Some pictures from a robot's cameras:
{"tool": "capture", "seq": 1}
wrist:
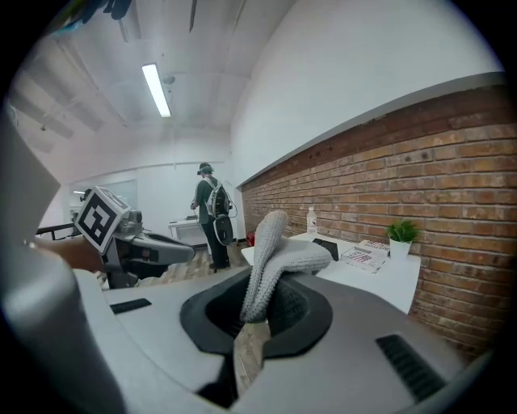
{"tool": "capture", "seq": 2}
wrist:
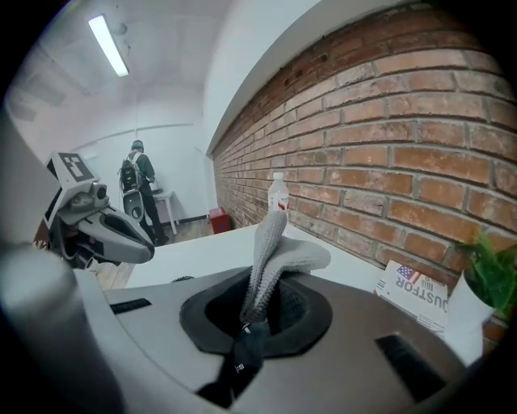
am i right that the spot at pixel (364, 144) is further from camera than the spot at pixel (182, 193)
Nope
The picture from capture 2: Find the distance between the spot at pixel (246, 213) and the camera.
About 103 centimetres
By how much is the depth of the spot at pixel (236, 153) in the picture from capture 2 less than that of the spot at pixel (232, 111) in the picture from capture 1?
142 centimetres
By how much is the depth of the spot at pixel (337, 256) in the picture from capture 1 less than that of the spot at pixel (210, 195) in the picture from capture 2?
212 centimetres
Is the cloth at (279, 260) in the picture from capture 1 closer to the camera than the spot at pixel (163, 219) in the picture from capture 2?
Yep
